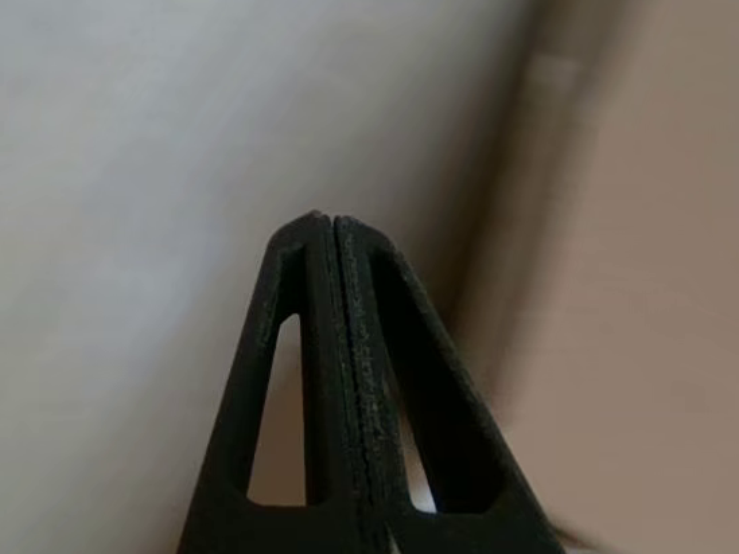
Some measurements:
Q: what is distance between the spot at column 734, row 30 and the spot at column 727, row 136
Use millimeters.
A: 45 millimeters
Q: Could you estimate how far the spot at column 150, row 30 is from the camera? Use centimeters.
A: 21.6 centimeters
